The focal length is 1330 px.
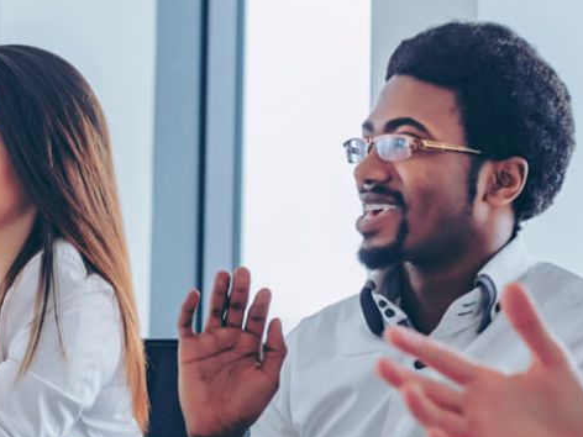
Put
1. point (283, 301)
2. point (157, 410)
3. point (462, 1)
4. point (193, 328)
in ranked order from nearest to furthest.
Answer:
point (193, 328), point (157, 410), point (462, 1), point (283, 301)

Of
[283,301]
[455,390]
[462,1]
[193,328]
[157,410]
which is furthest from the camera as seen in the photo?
[283,301]

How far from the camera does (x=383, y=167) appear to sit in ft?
6.13

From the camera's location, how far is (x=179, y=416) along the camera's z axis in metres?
2.24

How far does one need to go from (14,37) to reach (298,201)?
1.00m

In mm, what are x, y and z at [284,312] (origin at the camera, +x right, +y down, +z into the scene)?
(-22, 280, 3951)

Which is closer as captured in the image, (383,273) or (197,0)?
(383,273)

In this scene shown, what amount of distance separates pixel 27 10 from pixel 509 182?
249cm

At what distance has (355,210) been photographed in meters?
3.64

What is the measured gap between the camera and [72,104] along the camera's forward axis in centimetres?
223

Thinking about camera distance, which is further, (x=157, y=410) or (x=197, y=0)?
(x=197, y=0)

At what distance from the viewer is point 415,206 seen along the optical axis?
1.85 m

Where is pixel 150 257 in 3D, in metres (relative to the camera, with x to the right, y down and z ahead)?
(-0.46, 0.13, 4.27)

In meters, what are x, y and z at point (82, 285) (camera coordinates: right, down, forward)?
(-0.34, 0.11, 2.15)

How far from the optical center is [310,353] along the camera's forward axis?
1951 mm

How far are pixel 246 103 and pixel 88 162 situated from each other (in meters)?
2.16

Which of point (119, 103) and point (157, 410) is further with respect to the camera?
point (119, 103)

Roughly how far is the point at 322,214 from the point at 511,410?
2.97 meters

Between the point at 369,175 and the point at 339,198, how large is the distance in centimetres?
196

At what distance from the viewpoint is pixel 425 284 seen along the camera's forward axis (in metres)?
1.91

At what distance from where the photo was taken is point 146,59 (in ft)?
14.0

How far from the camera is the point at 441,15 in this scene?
2921 mm

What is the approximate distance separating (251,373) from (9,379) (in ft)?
1.33
